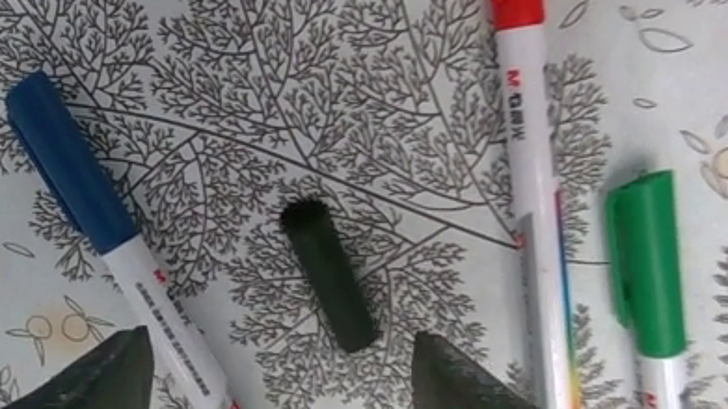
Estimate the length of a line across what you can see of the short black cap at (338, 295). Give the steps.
True size ~ 3.7 cm
Edge pixels: (298, 201), (362, 348)
Size in the image = sqrt((362 - 298)**2 + (348 - 201)**2) = 160 px
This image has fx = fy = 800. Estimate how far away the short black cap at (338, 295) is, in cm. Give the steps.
Distance = focal length * true size / size in the image = 800 * 3.7 / 160 = 18.5 cm
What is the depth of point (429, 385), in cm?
14.1
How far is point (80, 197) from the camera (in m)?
0.178
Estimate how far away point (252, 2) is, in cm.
17.8
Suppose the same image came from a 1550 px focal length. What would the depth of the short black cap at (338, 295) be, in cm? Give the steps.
Distance = focal length * true size / size in the image = 1550 * 3.7 / 160 = 35.8 cm
